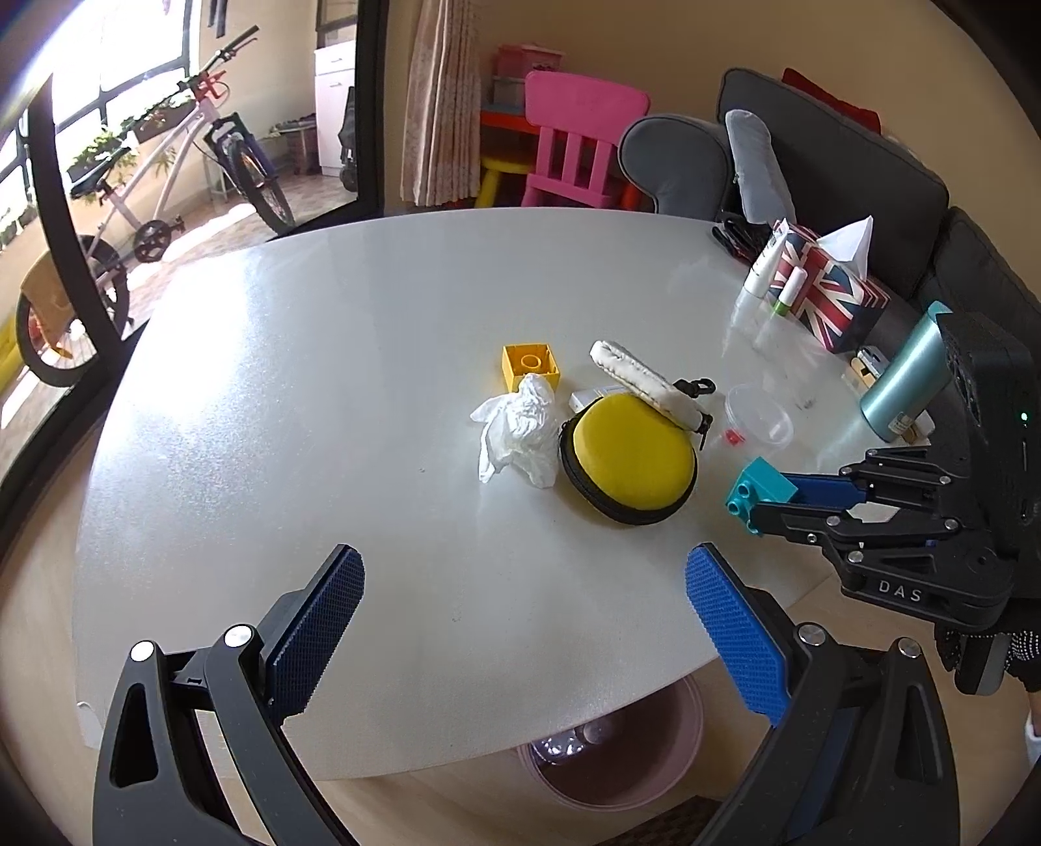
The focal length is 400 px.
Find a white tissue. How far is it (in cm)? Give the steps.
Location: (522, 424)
Opposite edges: (484, 426), (558, 432)
Size in pixels = √((558 - 484)² + (432 - 426)²) = 74 px
Physical size ≈ 4.1 cm
Distance = focal length × physical size / size in pixels = 400 × 4.1 / 74 = 22.2 cm
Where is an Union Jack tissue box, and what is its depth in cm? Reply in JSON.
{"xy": [840, 306], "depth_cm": 35.1}
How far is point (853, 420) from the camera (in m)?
0.32
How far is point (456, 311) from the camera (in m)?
0.32
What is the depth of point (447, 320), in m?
0.32
